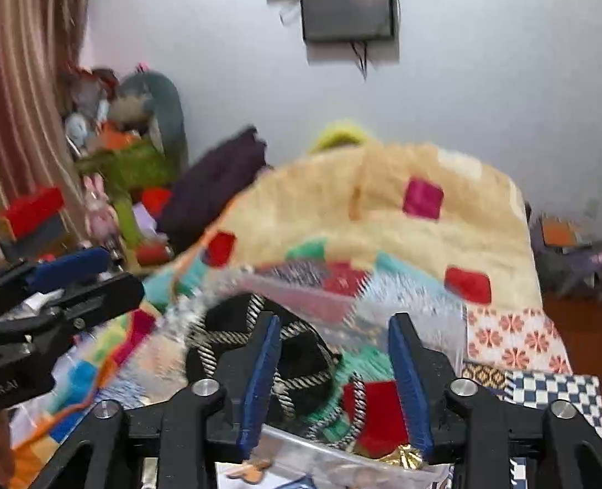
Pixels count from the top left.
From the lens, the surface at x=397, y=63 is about 51.1 in away.
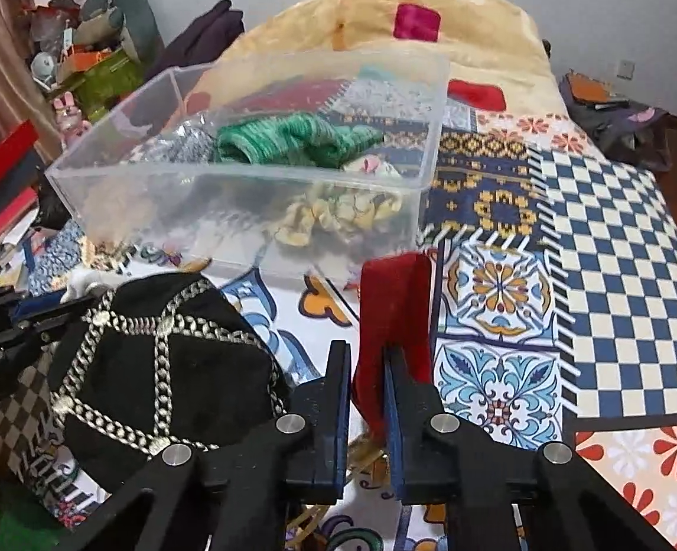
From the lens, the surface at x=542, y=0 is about 38.5 in away.
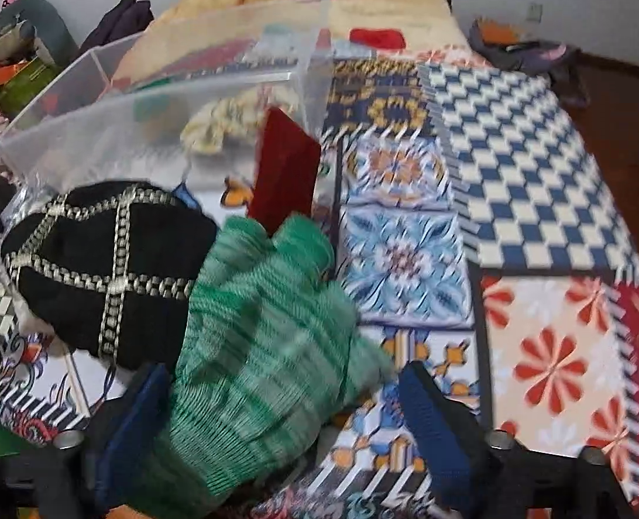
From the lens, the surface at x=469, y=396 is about 5.3 in away.
